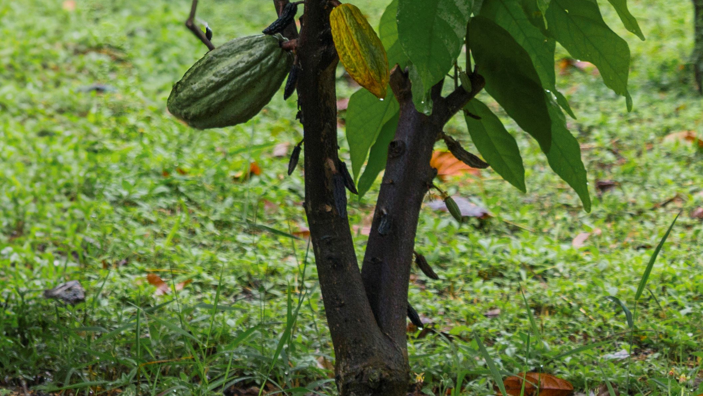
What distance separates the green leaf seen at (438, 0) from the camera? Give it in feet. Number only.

4.7

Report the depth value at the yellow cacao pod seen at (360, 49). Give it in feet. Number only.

4.9

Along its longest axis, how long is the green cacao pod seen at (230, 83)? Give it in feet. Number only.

0.6

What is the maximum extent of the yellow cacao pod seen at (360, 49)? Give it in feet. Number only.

0.4

